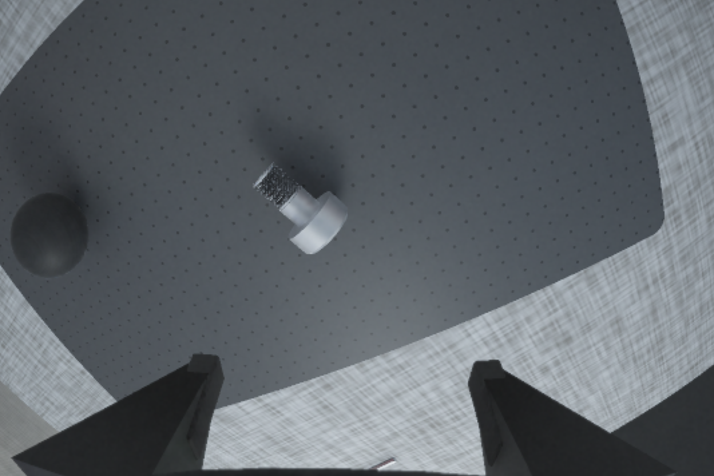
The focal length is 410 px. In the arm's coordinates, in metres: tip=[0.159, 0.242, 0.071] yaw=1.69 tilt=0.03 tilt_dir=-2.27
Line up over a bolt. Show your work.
Bolt: pixel (304, 210)
Spot straight below the gripper: (354, 190)
Gap right in the picture ≈ -0.023 m
Gap up in the picture ≈ -0.002 m
Picture right, in the arm's axes = (cos(yaw), sin(yaw)) = (cos(1.69), sin(1.69)) = (-0.119, 0.993)
Picture up, in the arm's axes = (-sin(yaw), cos(yaw)) = (-0.993, -0.119)
Move = gap right × picture right + gap up × picture up = -0.023 × (-0.119, 0.993) + (-0.002) × (-0.993, -0.119) = (0.005, -0.023) m
New position = tip + move = (0.159, 0.242) + (0.005, -0.023) = (0.164, 0.219) m
Distance to move = √(0.005² + (-0.023)²) = 0.024 m
Already lined up (within 0.02 m)? 0.024 ≥ 0.02, so no
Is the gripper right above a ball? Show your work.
Ball: pixel (48, 235)
Spot straight below the gripper: (354, 190)
Gap right in the picture ≈ -0.159 m
Gap up in the picture ≈ -0.008 m
Picture right, in the arm's axes = (cos(yaw), sin(yaw)) = (cos(1.69), sin(1.69)) = (-0.119, 0.993)
Picture up, in the arm's axes = (-sin(yaw), cos(yaw)) = (-0.993, -0.119)
Move = gap right × picture right + gap up × picture up = -0.159 × (-0.119, 0.993) + (-0.008) × (-0.993, -0.119) = (0.027, -0.157) m
New position = tip + move = (0.159, 0.242) + (0.027, -0.157) = (0.186, 0.085) m
Distance to move = √(0.027² + (-0.157)²) = 0.159 m
Lined up (within 0.02 m)? 0.159 ≥ 0.02, so no
